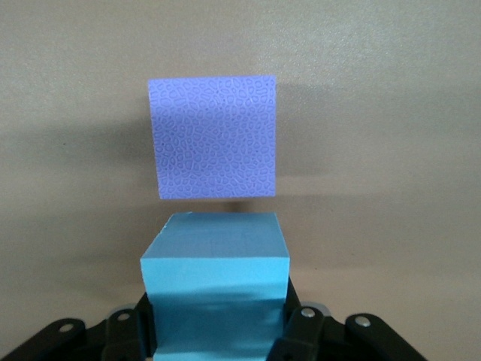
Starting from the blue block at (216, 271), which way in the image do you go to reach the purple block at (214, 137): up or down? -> up
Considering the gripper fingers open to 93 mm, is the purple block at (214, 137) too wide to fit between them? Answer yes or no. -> no
